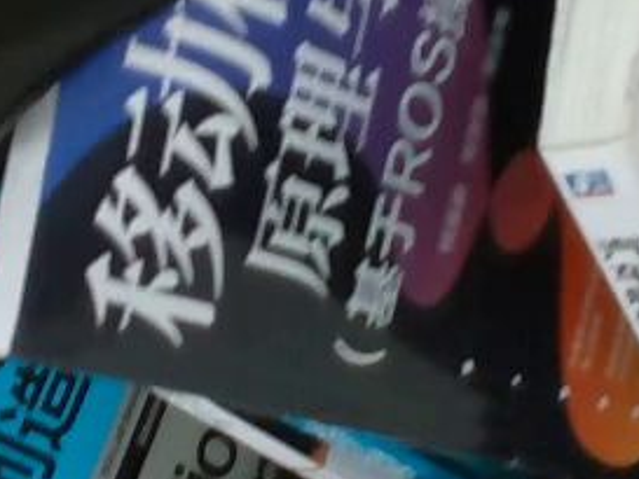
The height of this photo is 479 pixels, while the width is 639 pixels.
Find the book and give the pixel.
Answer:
(347, 178)

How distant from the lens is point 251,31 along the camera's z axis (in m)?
0.269

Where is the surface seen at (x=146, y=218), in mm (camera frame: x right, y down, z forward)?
(-31, -4, 255)

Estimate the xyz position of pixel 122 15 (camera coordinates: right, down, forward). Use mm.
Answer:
(-33, -38, 243)

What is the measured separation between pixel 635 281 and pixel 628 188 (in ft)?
0.101

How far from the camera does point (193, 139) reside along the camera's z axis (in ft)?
0.856

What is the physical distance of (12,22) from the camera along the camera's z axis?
232 mm

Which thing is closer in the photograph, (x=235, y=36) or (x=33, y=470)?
(x=235, y=36)

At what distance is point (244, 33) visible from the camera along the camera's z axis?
26.8 cm

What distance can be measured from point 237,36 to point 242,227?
3.6 cm

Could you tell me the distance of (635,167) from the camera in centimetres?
22.9

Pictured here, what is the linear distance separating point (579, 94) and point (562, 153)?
1.0cm

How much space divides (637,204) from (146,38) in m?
0.092

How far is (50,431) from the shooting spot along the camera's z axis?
1.350ft

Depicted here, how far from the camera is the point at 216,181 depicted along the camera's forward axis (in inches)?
10.36

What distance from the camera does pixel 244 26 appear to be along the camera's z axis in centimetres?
26.8
